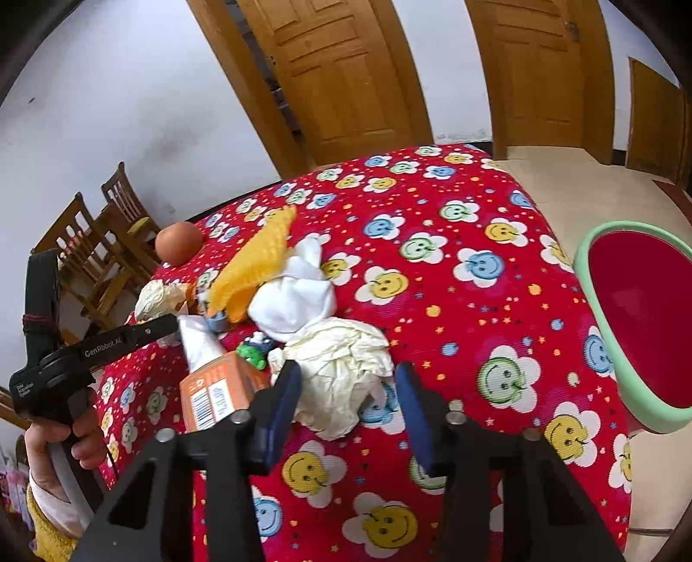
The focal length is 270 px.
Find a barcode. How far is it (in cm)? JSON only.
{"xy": [203, 414], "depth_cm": 11.2}
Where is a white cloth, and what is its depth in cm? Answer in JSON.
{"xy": [342, 358], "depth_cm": 12.8}
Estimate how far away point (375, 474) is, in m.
0.116
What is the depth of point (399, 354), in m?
0.156
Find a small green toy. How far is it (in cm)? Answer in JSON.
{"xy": [251, 352], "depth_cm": 17.6}
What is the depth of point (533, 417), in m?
0.104
